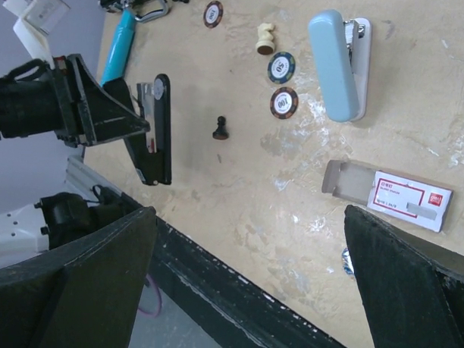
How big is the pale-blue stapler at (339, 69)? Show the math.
Actual size ≈ 9.8 cm
Edge pixels: (339, 13), (339, 121)
Size in pixels = 121 − 13 = 108 px
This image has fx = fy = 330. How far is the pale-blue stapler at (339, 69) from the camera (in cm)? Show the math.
Distance = focal length × actual size ÷ size in pixels = 330 × 9.8 ÷ 108 = 29.9 cm
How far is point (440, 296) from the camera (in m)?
0.073
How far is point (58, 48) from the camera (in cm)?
70.4
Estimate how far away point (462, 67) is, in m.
0.288
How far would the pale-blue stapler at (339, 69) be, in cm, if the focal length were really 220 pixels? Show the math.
Distance = focal length × actual size ÷ size in pixels = 220 × 9.8 ÷ 108 = 20.0 cm
